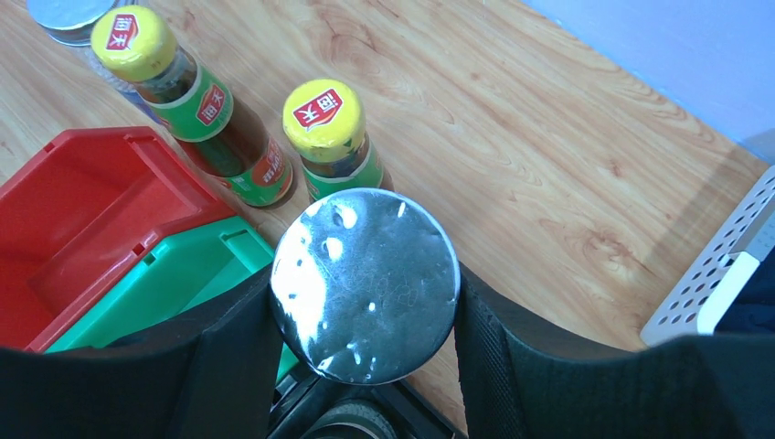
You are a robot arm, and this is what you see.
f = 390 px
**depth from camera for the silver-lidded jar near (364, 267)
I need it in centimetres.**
11.2 centimetres

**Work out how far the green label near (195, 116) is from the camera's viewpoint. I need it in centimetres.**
20.9 centimetres

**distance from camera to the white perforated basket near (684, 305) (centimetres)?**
27.2 centimetres

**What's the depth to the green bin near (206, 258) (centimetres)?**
29.7 centimetres

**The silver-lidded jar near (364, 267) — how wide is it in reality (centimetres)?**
5.4 centimetres

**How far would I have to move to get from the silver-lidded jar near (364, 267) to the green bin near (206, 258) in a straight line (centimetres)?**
22.6 centimetres

